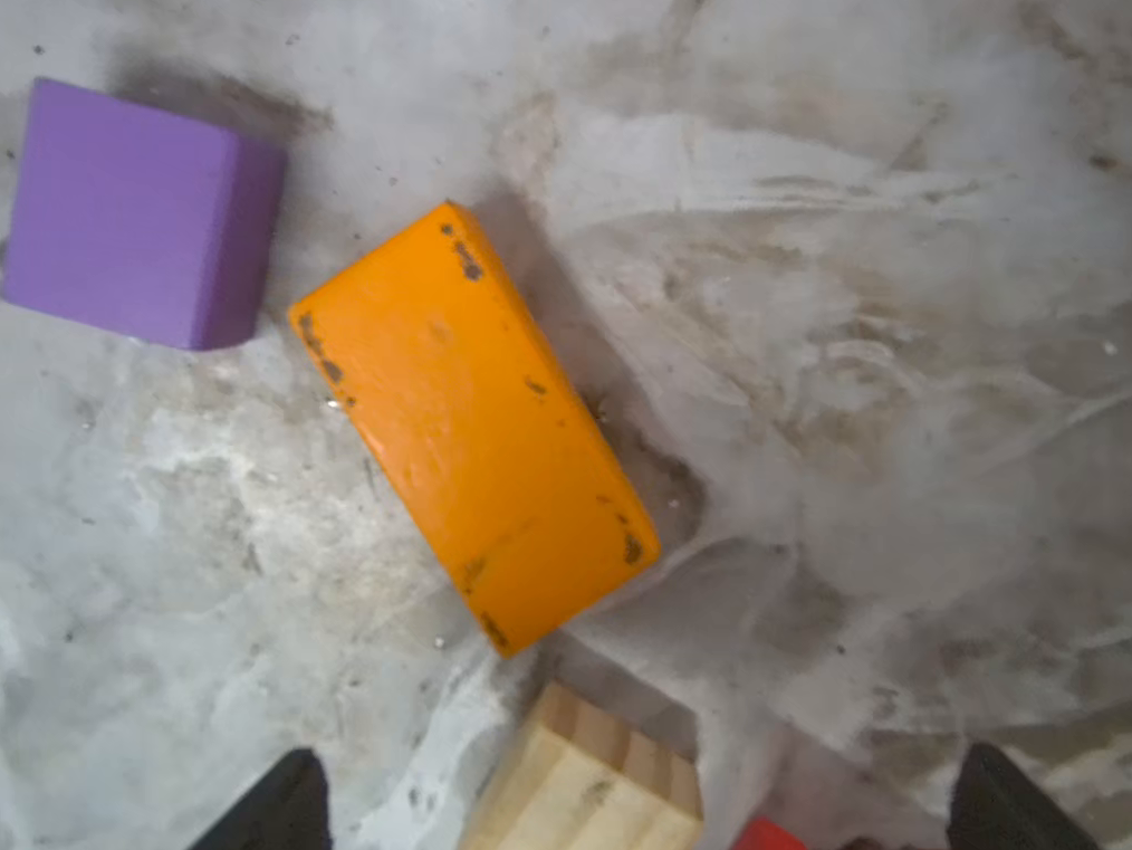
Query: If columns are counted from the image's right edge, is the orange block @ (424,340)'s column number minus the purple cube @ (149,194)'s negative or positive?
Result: negative
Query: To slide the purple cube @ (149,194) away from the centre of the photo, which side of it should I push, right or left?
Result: right
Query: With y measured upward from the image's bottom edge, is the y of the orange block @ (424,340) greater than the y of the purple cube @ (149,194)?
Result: no
